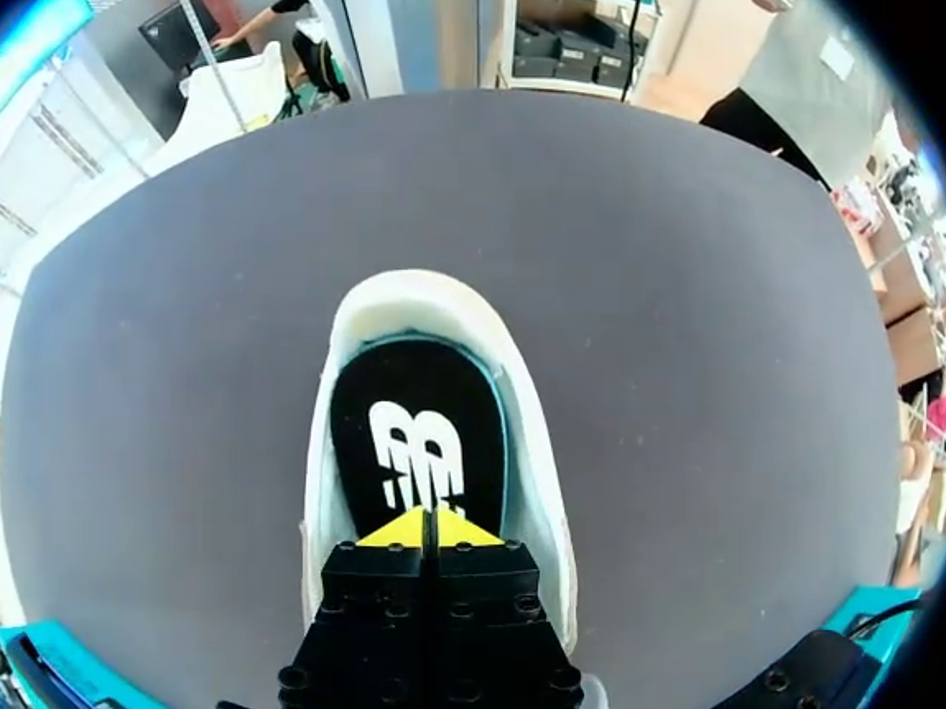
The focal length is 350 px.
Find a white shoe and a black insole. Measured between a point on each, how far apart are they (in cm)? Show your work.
White shoe: pixel (428, 305), depth ≈ 9.4 cm
Black insole: pixel (418, 415), depth ≈ 10.6 cm
Offset across the image ≈ 3.2 cm
Depth offset = 10.6 - 9.4 = 1.2 cm
Distance = √(offset across the image² + depth offset²) = √(3.2² + 1.2²) = 3.4 cm
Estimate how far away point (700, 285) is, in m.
0.209
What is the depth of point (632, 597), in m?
0.161
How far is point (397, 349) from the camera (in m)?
0.100
